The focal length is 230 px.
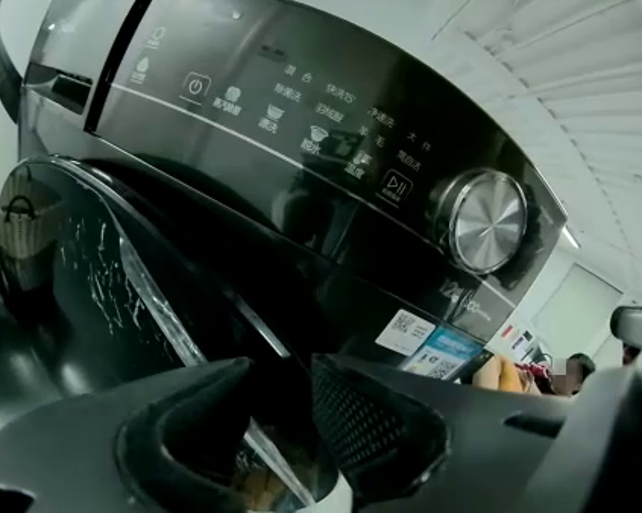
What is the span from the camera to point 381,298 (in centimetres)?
15.8

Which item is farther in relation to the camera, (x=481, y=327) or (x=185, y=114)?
(x=481, y=327)

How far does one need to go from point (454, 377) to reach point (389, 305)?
0.404ft

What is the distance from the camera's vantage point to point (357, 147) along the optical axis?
0.123 m

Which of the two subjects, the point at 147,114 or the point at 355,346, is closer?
the point at 147,114

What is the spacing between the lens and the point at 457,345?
0.602 ft

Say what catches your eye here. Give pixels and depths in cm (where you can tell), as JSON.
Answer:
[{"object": "white sticker", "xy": [407, 331], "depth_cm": 17.0}, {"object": "door", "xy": [117, 283]}, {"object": "blue sticker", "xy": [456, 349], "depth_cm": 18.6}]

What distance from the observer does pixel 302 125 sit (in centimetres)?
11.7

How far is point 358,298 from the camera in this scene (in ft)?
0.516

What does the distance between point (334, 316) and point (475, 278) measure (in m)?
0.109

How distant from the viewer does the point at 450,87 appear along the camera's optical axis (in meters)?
0.114

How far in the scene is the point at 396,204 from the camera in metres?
0.136

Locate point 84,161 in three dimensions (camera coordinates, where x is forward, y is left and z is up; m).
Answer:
(0.118, 0.191, 0.078)

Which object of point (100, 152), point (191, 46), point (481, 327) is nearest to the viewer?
point (191, 46)

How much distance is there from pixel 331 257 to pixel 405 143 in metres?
0.082

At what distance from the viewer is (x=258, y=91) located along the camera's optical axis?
0.360ft

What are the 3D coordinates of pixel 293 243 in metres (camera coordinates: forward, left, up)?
(0.142, 0.017, 0.008)

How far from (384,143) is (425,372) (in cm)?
18.9
